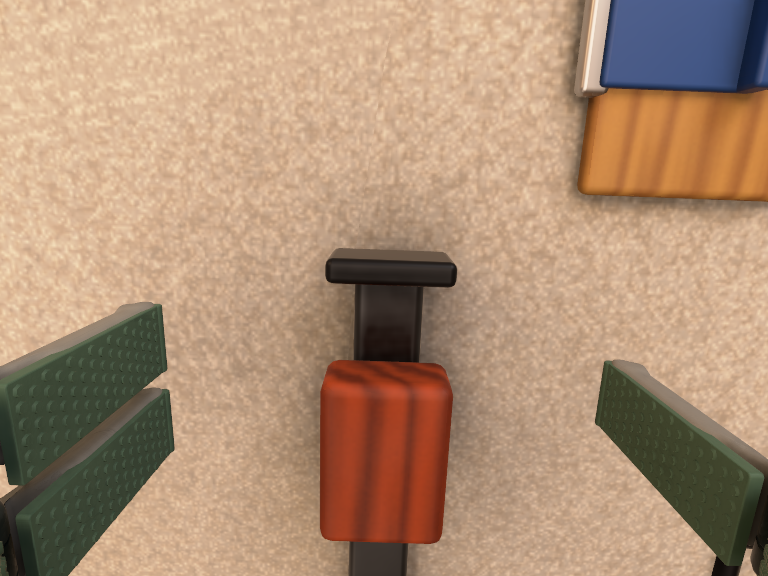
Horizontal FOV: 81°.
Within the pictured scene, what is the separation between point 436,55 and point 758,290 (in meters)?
0.18

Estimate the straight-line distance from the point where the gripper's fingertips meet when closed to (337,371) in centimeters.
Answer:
1.9

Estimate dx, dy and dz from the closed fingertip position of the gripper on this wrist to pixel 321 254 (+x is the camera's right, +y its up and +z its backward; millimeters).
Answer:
(-29, 53, -39)

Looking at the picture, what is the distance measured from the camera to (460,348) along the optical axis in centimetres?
21.6

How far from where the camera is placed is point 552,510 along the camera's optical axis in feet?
0.78

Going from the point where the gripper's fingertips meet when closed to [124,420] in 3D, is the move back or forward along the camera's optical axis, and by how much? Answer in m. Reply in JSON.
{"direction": "back", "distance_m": 0.024}

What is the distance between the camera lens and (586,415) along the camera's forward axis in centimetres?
22.4

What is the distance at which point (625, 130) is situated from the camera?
0.601 feet

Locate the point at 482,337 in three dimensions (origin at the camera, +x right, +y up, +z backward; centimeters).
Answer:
(4.7, -2.4, -21.5)

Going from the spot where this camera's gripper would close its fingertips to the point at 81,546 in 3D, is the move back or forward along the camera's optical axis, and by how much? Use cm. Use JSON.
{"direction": "back", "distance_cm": 4.6}

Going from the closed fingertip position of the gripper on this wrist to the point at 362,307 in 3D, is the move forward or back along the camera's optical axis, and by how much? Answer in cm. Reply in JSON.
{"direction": "forward", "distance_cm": 2.0}

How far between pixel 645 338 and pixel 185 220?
0.735 feet

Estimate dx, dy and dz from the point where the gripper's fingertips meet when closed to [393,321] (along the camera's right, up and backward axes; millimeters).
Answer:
(4, 23, -21)

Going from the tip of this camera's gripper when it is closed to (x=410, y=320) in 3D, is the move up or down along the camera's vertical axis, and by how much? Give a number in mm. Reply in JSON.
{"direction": "up", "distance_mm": 23}

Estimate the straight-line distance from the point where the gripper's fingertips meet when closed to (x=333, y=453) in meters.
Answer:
0.03

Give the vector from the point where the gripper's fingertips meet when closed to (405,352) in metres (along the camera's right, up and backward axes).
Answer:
(0.009, 0.009, -0.025)

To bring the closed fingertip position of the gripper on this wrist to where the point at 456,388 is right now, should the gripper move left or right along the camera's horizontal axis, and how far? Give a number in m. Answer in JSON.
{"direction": "right", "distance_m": 0.036}

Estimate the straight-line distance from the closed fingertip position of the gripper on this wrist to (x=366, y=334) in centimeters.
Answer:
2.9

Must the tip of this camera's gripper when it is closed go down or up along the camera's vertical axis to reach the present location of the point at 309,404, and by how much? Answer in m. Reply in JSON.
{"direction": "down", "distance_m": 0.022}
